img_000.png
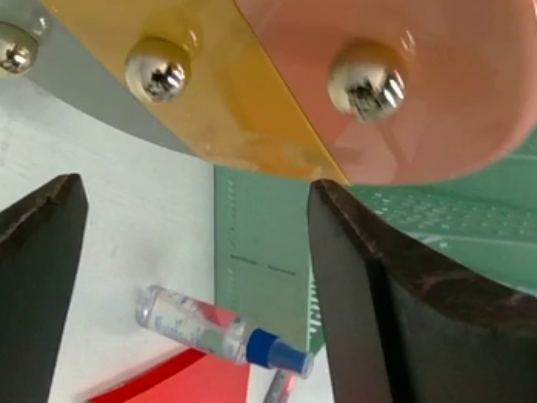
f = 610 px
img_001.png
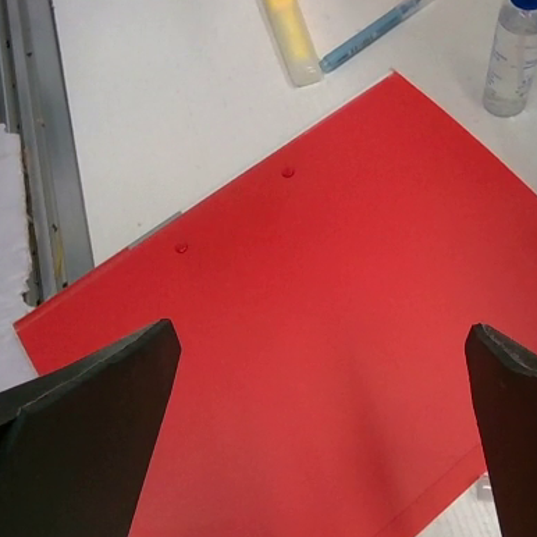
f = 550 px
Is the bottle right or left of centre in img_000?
Left
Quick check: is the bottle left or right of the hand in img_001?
Right
